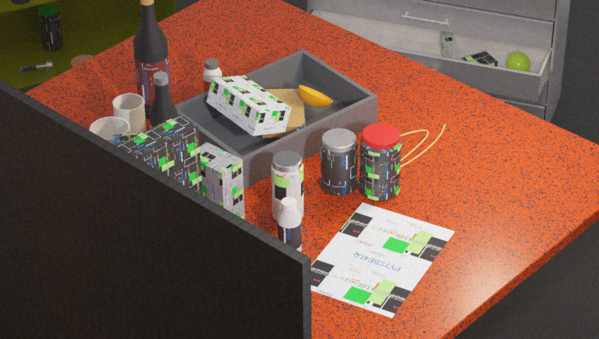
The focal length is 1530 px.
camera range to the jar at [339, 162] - 3.2 m
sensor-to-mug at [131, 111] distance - 3.3 m
